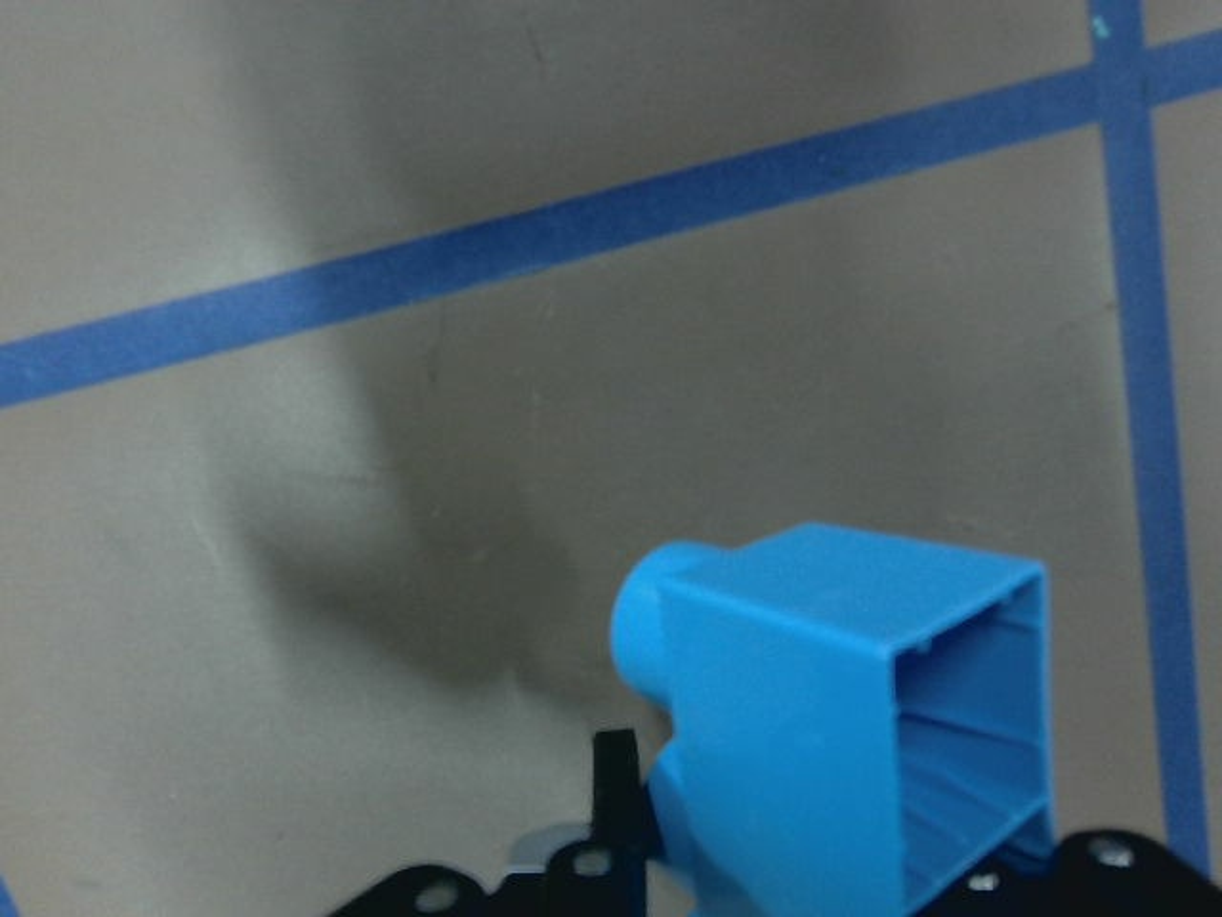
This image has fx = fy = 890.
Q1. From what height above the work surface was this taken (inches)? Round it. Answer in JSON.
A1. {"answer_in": 6}

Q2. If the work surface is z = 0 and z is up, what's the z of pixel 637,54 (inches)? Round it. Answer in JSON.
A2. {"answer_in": 0}

